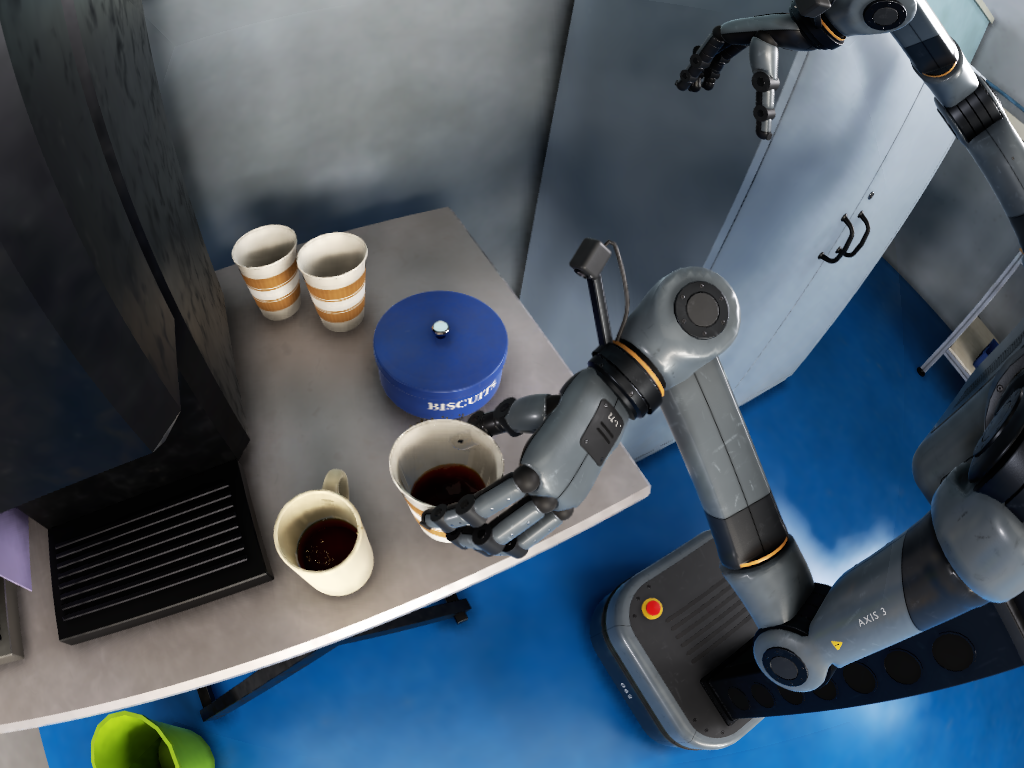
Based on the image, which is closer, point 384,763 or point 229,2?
point 229,2

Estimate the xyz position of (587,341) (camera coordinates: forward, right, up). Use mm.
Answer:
(1097, 167, 94)

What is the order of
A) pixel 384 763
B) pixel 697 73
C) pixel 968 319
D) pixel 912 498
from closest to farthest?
1. pixel 697 73
2. pixel 384 763
3. pixel 912 498
4. pixel 968 319

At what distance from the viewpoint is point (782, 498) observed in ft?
4.708

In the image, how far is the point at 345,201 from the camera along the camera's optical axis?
2.842 feet

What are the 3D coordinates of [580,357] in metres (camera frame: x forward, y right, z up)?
(1.147, 0.159, 0.061)

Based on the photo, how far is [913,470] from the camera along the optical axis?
36.4 cm

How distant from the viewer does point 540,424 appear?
353 millimetres

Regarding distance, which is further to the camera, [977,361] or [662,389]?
[977,361]

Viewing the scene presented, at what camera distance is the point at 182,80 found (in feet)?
1.741

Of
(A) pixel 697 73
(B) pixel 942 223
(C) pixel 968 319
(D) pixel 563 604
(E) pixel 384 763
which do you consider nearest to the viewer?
(A) pixel 697 73

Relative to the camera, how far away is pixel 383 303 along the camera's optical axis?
687 millimetres

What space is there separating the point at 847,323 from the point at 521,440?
220.4 centimetres

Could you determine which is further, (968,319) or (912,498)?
(968,319)

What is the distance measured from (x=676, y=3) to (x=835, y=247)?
2.267ft

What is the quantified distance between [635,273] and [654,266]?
0.057m

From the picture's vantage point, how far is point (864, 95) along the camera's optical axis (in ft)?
1.798

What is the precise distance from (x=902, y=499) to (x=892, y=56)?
64.61 inches

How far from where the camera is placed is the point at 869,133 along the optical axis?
640mm

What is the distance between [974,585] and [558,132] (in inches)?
38.36

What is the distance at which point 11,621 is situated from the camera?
0.319 meters

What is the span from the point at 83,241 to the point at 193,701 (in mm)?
1261

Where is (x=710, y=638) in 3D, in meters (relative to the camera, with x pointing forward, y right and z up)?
(0.924, 0.429, -0.550)
